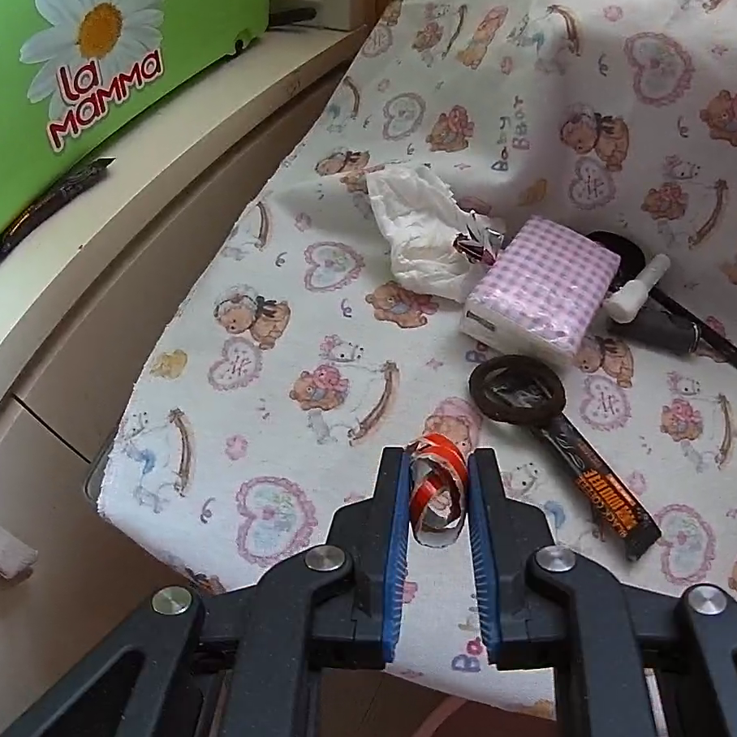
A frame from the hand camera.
Q: Suppose the dark wrapper at <565, 441> is pushed on its right side, camera view. Does it slide toward the curled red-and-silver wrapper at <435, 492>?
[a] no [b] yes
A: b
Q: Which way would a fan aimed from the dark wrapper at <565, 441> at the curled red-and-silver wrapper at <435, 492> push the air, left or right as seen by the camera?
[a] right [b] left
A: b
Q: Does the pink checked tissue pack miss out on being the less distant of it and the curled red-and-silver wrapper at <435, 492> from the lens?
[a] yes [b] no
A: a
Q: Suppose a depth sensor's output is colored so far things are bright and near things are dark. Which of the pink checked tissue pack or the curled red-and-silver wrapper at <435, 492> shows up darker?
[a] the pink checked tissue pack [b] the curled red-and-silver wrapper
A: b
Q: In pixel coordinates with the origin at the top-left and y increasing downward, which has the larger y value: the dark wrapper at <565, 441> or the pink checked tissue pack?
[a] the dark wrapper [b] the pink checked tissue pack
A: a
Q: If you rotated this photo by 180 degrees, would the curled red-and-silver wrapper at <435, 492> be the lower of the two, compared with the pink checked tissue pack?
[a] yes [b] no
A: b
